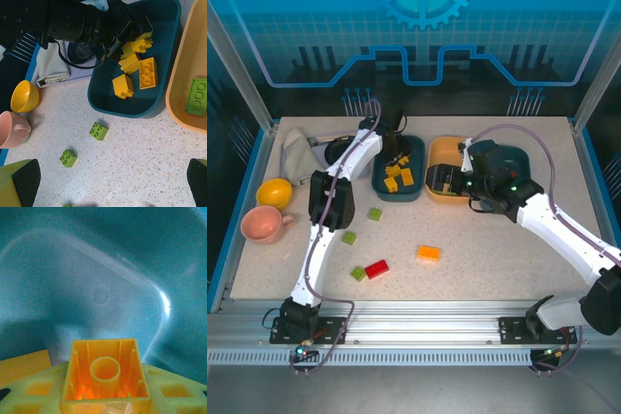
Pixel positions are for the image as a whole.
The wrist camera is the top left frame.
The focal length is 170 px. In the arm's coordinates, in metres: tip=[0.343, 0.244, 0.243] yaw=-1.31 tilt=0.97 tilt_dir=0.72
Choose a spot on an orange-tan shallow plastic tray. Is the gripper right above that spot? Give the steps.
Orange-tan shallow plastic tray: pixel (180, 77)
Where the gripper would land: (191, 169)
Error right in the picture ≈ 0.015 m (measured parallel to the ground, though from here the point appears left of the landing spot)
Error up in the picture ≈ 0.142 m
Picture right, in the arm's axes = (cos(yaw), sin(yaw)) = (cos(-1.31), sin(-1.31)) = (0.258, -0.966)
Picture up, in the arm's axes = (-sin(yaw), cos(yaw)) = (0.966, 0.258)
Move = error right · picture right + error up · picture up = 0.015 · (0.258, -0.966) + 0.142 · (0.966, 0.258) = (0.141, 0.022) m
Goal = tip + move = (0.343, 0.244) + (0.141, 0.022) = (0.484, 0.266) m
Distance to move = √(0.141² + 0.022²) = 0.143 m
Lined up (within 0.02 m)? 0.143 ≥ 0.02, so no
